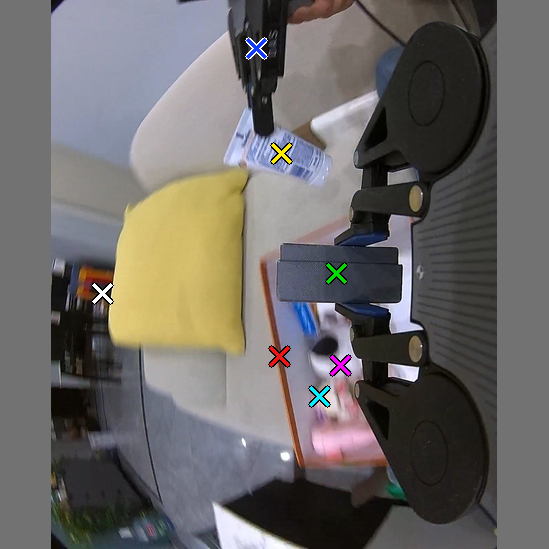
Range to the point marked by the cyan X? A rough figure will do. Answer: The camera is 32 cm from the point marked by the cyan X.
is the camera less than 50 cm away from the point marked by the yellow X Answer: Yes.
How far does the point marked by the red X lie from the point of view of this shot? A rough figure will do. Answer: Maybe 30 cm.
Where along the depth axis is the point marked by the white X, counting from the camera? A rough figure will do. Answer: It's about 189 cm away.
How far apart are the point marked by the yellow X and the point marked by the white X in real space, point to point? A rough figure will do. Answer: ~233 cm
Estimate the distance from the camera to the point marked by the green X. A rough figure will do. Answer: 14 cm or so.
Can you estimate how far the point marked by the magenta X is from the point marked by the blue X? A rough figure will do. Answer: It's about 33 cm.
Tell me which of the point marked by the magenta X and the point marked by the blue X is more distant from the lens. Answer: I'd go with the point marked by the magenta X.
